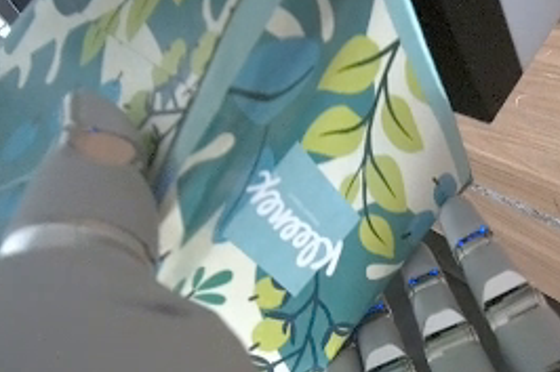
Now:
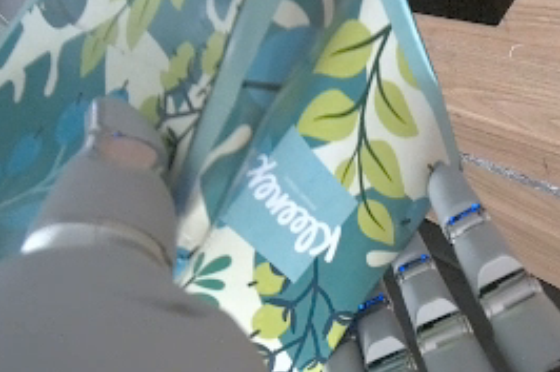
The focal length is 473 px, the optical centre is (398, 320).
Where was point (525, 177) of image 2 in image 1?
[535, 212]
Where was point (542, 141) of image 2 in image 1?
[551, 184]
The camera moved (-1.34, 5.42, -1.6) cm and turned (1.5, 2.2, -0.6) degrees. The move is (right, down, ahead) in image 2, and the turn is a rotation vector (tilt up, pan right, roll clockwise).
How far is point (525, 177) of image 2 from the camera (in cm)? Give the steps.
Match in image 1: (535, 212)
Lens distortion: small, but non-square pixels can throw off triangulation
Depth by eye ≈ 50.6 cm
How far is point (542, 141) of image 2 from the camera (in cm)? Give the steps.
Match in image 1: (551, 184)
Lens distortion: small, but non-square pixels can throw off triangulation
Depth by eye ≈ 42.8 cm
